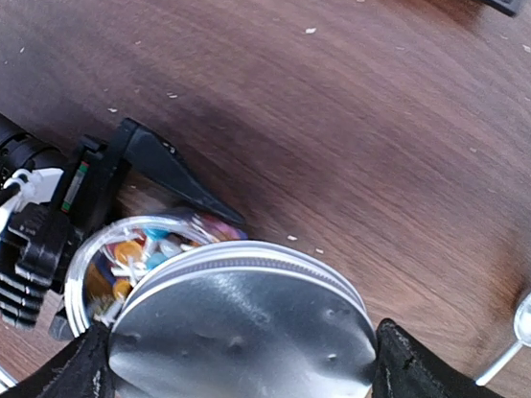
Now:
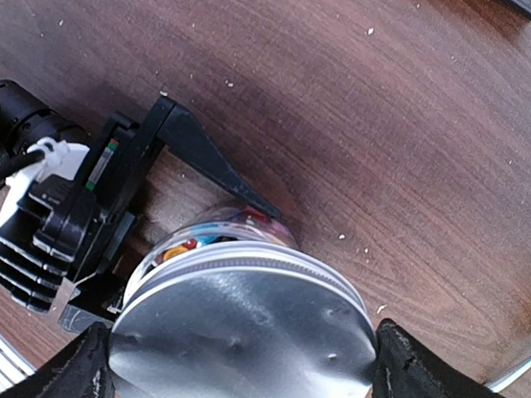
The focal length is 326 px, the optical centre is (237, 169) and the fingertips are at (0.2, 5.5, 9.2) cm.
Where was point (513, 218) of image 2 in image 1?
[481, 207]
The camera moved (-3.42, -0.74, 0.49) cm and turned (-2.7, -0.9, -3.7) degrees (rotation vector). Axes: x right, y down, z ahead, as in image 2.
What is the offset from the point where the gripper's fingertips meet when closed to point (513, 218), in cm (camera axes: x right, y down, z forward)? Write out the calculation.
Match in image 1: (481, 207)
Lens distortion: too large to triangulate
Estimated depth: about 20.4 cm
Right of the camera: about 23.3 cm
Down from the camera: about 4.1 cm
From the fingertips = (right, down, depth) - fingertips = (23.3, 4.1, 20.4) - (0.2, 5.5, 9.2) = (23.1, -1.4, 11.2) cm
Would the fingertips close on that exact spot? no
